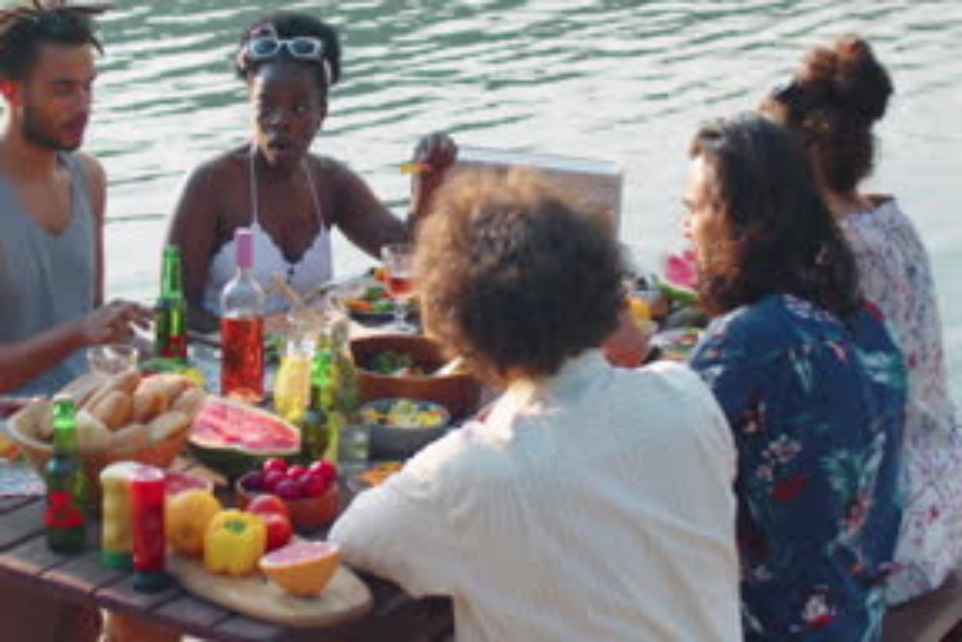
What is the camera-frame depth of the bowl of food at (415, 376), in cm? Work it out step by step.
Edges: (354, 362), (481, 386)
Real size parallel to the image plane: about 25.0 cm
Size in the image = sqrt((481 - 354)^2 + (386 - 362)^2) = 129 px
Focal length: about 1920 px
Distance from the camera = focal length * real size / size in the image = 1920 * 25.0 / 129 = 372.1 cm
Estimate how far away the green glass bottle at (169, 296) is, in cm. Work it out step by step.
Edges: (171, 243), (170, 363)
Real size parallel to the image plane: about 24.2 cm
Size in the image = sqrt((171 - 170)^2 + (363 - 243)^2) = 120 px
Distance from the camera = focal length * real size / size in the image = 1920 * 24.2 / 120 = 387.2 cm
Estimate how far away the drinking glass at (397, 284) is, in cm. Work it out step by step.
Edges: (399, 244), (401, 324)
Real size parallel to the image plane: about 18.4 cm
Size in the image = sqrt((401 - 399)^2 + (324 - 244)^2) = 80 px
Distance from the camera = focal length * real size / size in the image = 1920 * 18.4 / 80 = 441.6 cm
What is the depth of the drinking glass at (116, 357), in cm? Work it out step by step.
Edges: (87, 359), (139, 357)
Real size parallel to the image plane: about 9.6 cm
Size in the image = sqrt((139 - 87)^2 + (359 - 357)^2) = 52 px
Distance from the camera = focal length * real size / size in the image = 1920 * 9.6 / 52 = 354.5 cm
